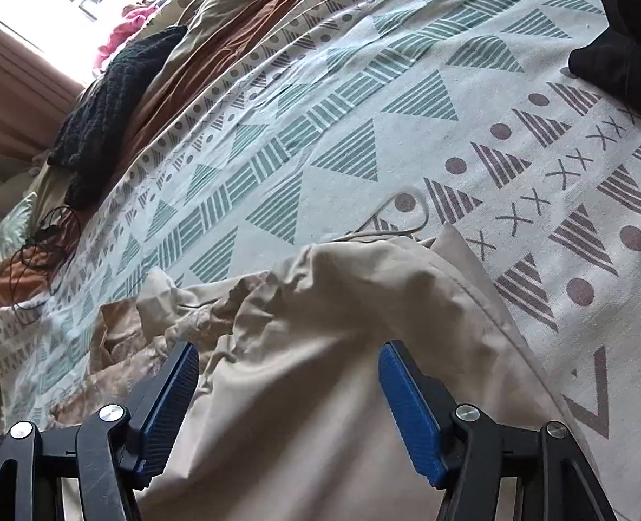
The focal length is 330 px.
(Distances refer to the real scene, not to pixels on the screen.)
The distance separating point (282, 416) and point (232, 357) is roughly 2.1 inches.
The estimated depth of point (44, 488) from the camera is 1.7 inches.
Relative to the camera, point (102, 287) sits at a depth of 17.8 inches.
Of point (25, 86) and point (232, 357), the one farther from the camera is point (25, 86).
The z-distance from the camera to point (305, 300) is 7.4 inches.
The camera is separated from point (282, 416) by 6.7 inches.
The z-distance from the camera to point (216, 378) is 7.3 inches.
